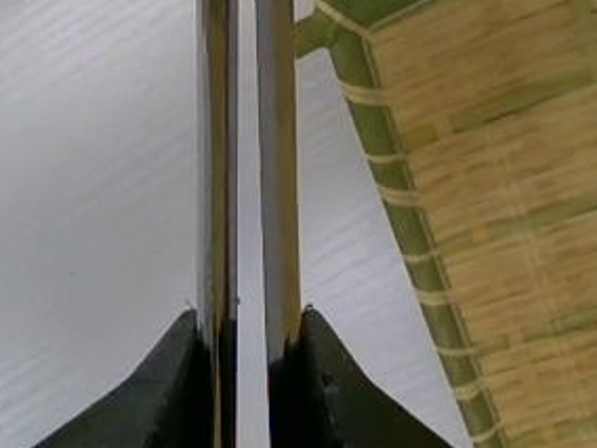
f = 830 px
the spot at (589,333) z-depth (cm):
24
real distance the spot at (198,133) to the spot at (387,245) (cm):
6
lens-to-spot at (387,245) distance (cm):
25
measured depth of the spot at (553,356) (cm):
25
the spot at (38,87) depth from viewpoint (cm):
24
